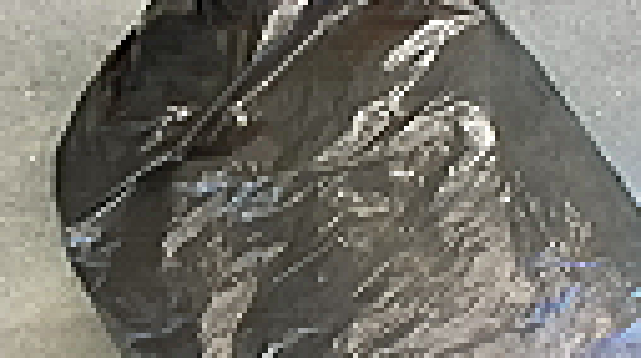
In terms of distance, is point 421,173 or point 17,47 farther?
point 17,47

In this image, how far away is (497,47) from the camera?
0.631 feet

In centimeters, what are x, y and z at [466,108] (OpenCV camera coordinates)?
(6.0, -2.9, 18.4)

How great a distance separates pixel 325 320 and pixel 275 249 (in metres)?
0.04

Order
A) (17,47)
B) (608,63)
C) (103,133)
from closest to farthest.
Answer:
(103,133) < (17,47) < (608,63)

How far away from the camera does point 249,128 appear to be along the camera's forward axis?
0.628 ft

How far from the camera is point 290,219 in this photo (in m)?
0.19

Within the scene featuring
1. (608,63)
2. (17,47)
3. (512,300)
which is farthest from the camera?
(608,63)

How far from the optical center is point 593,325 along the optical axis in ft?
0.61

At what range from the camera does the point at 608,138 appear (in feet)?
1.81

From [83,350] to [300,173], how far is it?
0.845ft

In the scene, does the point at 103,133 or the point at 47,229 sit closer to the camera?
the point at 103,133

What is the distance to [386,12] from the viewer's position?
191 mm

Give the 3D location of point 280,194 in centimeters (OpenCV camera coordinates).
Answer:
(-1.6, 0.6, 18.9)

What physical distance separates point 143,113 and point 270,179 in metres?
0.06

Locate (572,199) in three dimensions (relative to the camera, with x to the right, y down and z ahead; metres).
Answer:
(0.107, 0.009, 0.189)

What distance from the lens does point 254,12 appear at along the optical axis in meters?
0.20

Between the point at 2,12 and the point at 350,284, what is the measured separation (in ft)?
0.92

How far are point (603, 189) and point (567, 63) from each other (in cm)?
36.3

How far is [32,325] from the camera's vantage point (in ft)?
1.06

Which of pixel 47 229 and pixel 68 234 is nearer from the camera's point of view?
pixel 68 234

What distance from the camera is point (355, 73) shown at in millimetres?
188

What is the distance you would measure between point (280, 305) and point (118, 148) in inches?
3.78
